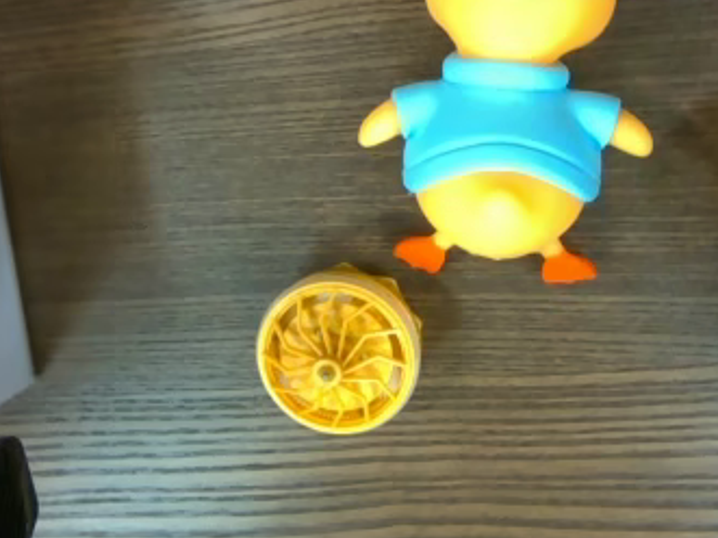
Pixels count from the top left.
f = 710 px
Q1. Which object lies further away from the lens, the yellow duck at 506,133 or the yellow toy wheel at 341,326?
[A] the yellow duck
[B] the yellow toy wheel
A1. B

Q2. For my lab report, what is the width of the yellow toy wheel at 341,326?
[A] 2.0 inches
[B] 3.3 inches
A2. A

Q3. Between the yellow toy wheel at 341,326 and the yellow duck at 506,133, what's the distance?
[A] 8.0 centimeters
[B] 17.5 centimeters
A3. A

